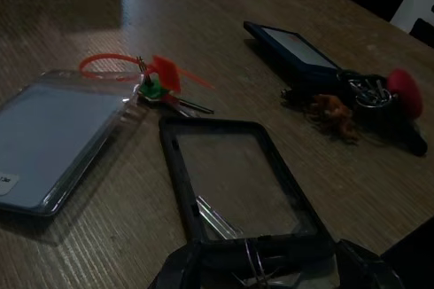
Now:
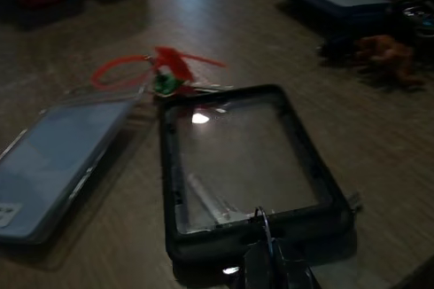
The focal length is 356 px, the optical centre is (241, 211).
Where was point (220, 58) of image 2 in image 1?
[199, 77]
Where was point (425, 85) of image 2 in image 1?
[358, 141]
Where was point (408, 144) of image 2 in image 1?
[346, 184]
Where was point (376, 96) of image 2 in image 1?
[324, 142]
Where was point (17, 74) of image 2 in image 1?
out of view
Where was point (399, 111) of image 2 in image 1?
[340, 157]
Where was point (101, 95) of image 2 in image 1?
[88, 84]
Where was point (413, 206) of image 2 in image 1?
[349, 232]
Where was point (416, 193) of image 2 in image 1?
[351, 222]
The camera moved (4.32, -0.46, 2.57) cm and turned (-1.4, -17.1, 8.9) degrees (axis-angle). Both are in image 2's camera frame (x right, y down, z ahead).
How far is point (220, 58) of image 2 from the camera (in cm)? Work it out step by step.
Match in image 1: (199, 77)
Lens distortion: small
With the camera's turn undone = (199, 77) rotated by (1.4, 17.1, -8.9) degrees = (284, 67)
Parallax in x = 284 - 220 = 64 px
Pixels from centre = 284 - 241 = 43 px
Depth = (focal length · move right - pixels from centre · move ahead) / parallax = (356 · 4.32 - 43 · 2.57) / 64 = (1537.92 - 110.51) / 64 = 1427.41 / 64 = 22.3 cm
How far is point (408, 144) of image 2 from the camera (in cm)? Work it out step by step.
Match in image 1: (346, 184)
Lens distortion: small
With the camera's turn undone = (346, 184) rotated by (1.4, 17.1, -8.9) degrees = (470, 143)
Parallax in x = 470 - 408 = 62 px
Pixels from centre = 470 - 241 = 229 px
Depth = (focal length · move right - pixels from centre · move ahead) / parallax = (356 · 4.32 - 229 · 2.57) / 62 = (1537.92 - 588.53) / 62 = 949.39 / 62 = 15.3 cm
